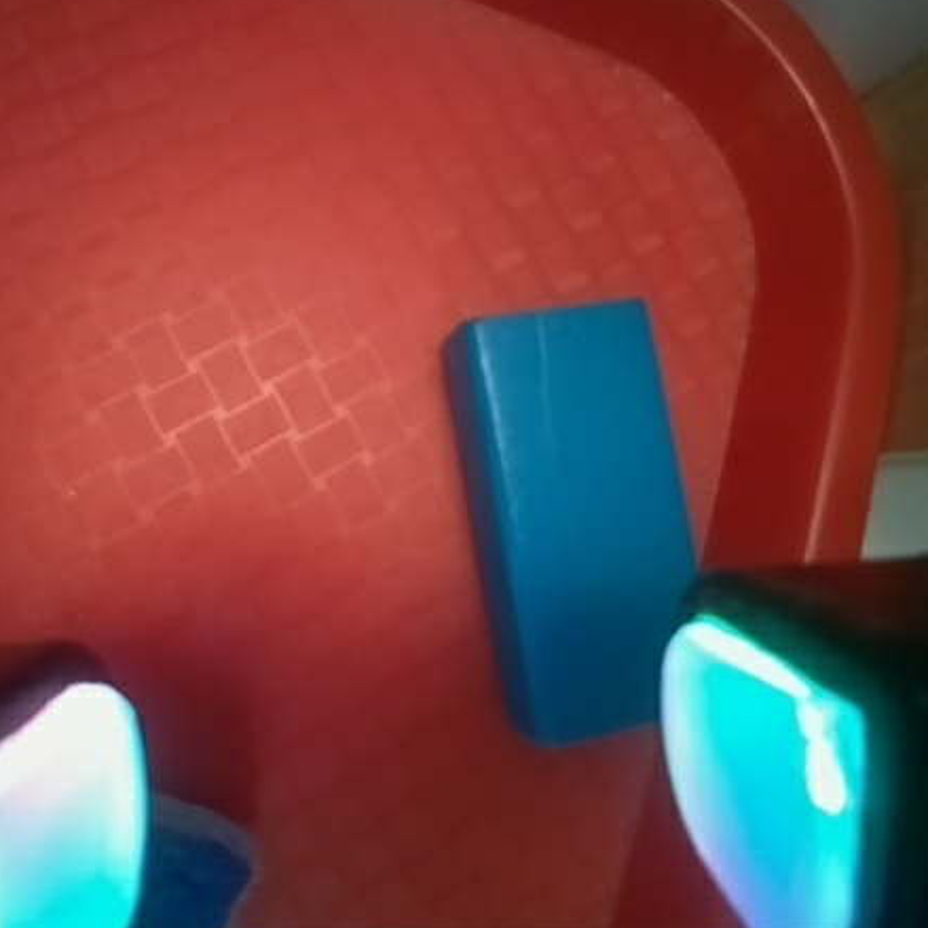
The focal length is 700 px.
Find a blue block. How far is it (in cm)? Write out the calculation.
Pixel: (571, 512)
Edges: (546, 311), (619, 730)
Size in the image = √((619 - 546)² + (730 - 311)²) = 425 px
Real size ≈ 6.0 cm
Distance from the camera = focal length · real size / size in the image = 700 · 6.0 / 425 = 9.9 cm
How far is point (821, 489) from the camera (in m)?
0.10
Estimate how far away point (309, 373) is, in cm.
10.9
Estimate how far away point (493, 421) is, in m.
0.10
